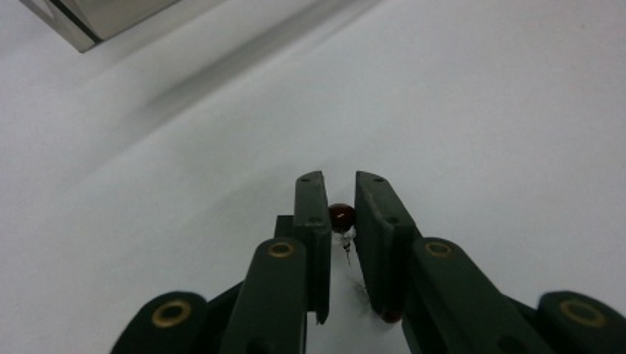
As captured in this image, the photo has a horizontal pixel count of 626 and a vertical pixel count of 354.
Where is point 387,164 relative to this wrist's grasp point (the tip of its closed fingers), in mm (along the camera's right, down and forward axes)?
(21, -13, 19)

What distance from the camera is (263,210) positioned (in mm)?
127

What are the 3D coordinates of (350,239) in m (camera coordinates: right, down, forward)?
(0.012, 0.020, 0.104)

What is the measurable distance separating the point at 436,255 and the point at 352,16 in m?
0.123

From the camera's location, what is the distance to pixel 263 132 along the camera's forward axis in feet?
0.445

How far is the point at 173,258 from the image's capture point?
12.2 centimetres

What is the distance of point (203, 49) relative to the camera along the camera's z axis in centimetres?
14.5

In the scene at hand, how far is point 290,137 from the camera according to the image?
13.5 centimetres

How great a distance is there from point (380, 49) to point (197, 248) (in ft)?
0.382

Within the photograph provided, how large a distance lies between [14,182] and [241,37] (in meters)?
0.112

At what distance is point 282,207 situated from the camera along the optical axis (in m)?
0.128

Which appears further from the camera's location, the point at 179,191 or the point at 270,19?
the point at 270,19

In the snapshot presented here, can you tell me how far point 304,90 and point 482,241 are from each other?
9.5cm

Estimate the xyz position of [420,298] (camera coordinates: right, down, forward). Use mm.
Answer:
(23, 26, 69)

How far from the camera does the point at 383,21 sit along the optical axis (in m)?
0.149

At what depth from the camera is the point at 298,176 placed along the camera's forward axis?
131 millimetres

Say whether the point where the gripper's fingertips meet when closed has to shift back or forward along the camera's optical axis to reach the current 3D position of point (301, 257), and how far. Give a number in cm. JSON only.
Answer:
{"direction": "back", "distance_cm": 4.5}

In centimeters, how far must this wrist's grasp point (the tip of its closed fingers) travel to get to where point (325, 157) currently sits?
2.6

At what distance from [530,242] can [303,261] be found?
4.12 inches

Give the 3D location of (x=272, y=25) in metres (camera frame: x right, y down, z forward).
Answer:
(-0.019, -0.070, 0.148)

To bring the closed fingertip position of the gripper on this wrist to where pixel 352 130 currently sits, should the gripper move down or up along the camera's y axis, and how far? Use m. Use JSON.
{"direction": "up", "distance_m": 0.027}

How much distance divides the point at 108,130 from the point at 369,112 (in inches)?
4.39

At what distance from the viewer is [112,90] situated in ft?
0.459
